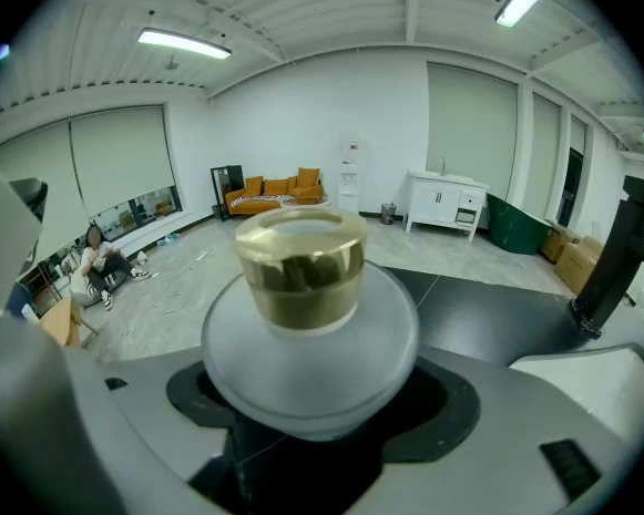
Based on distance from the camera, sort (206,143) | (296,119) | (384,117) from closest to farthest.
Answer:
1. (384,117)
2. (296,119)
3. (206,143)

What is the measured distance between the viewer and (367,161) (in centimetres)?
234.2

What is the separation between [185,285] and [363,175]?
2.803 m

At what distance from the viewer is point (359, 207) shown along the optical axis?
108.37 inches

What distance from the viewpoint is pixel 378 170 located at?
2348mm

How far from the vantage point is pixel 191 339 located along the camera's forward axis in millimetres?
891

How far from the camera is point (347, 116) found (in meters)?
2.100

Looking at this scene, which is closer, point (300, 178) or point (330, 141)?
point (330, 141)

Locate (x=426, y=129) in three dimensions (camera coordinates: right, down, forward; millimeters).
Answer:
(1505, -1835, 1822)

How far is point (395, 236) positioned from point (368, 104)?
2.005 metres

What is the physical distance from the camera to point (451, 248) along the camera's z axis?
1.782 metres

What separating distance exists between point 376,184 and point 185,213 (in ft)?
12.348

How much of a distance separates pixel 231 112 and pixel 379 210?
11.859 feet

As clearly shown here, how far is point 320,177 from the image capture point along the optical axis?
9.028 ft

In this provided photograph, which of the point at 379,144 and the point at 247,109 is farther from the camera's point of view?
the point at 247,109

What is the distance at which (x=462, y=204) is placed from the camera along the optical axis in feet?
5.778

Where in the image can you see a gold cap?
(299, 261)

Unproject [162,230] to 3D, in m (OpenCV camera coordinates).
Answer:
(-3.116, -0.523, 2.476)
